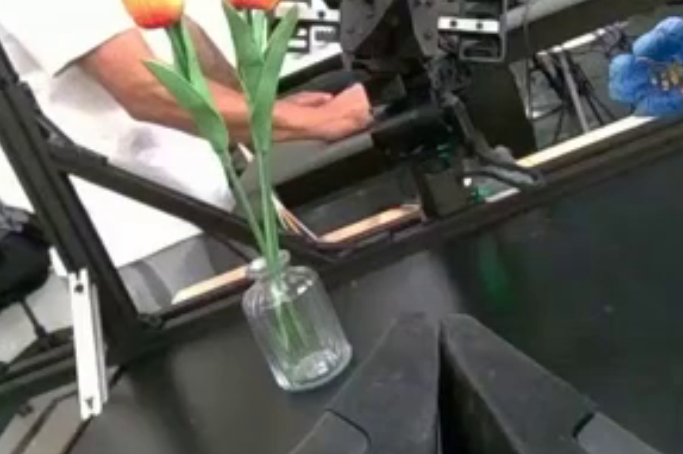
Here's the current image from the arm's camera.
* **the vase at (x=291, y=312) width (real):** 2.4 inches
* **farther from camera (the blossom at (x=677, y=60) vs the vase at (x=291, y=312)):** The vase
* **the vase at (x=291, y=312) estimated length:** 3.7 inches
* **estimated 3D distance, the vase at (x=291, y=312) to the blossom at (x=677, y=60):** 14.9 inches
